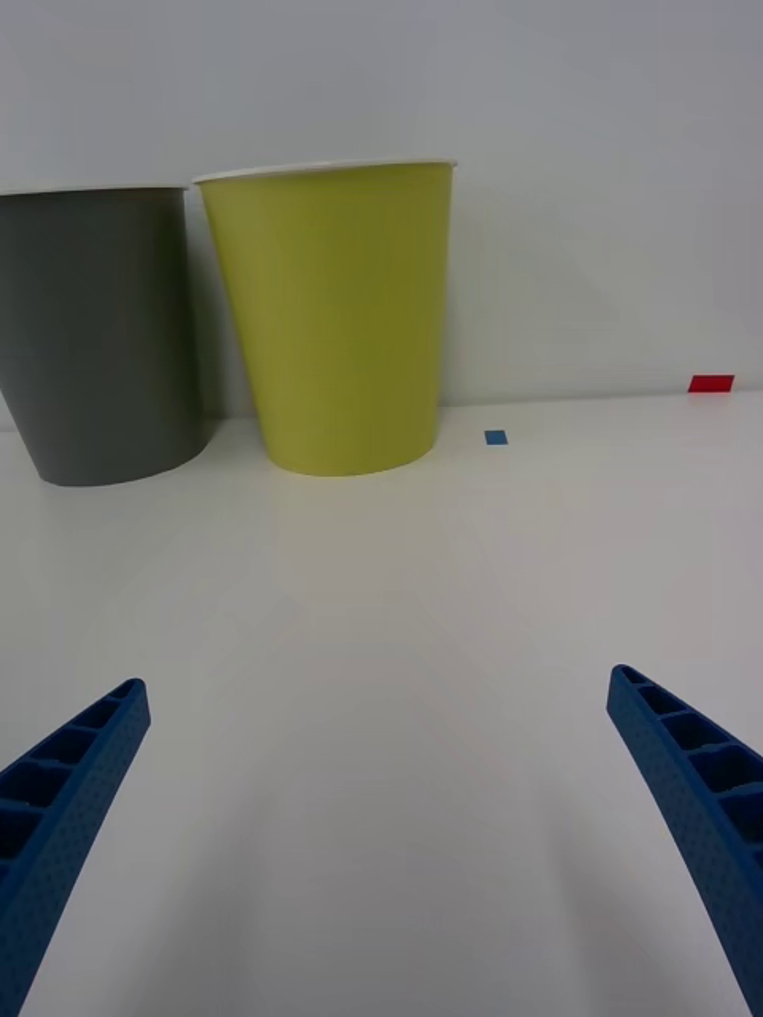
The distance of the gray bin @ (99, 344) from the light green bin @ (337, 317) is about 19 centimeters.
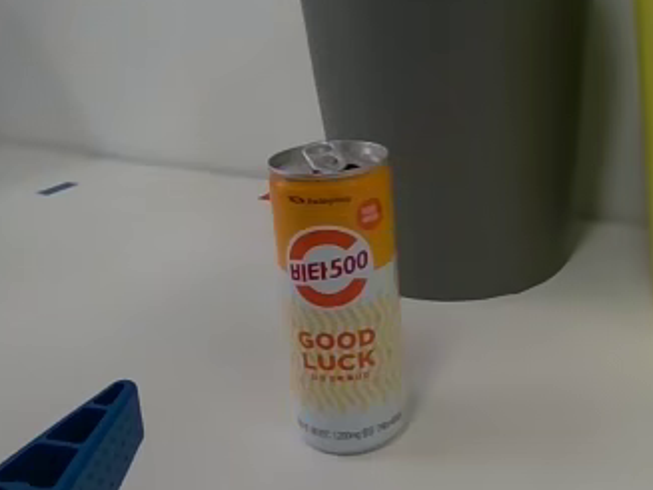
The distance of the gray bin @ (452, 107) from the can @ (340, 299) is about 16 centimeters.
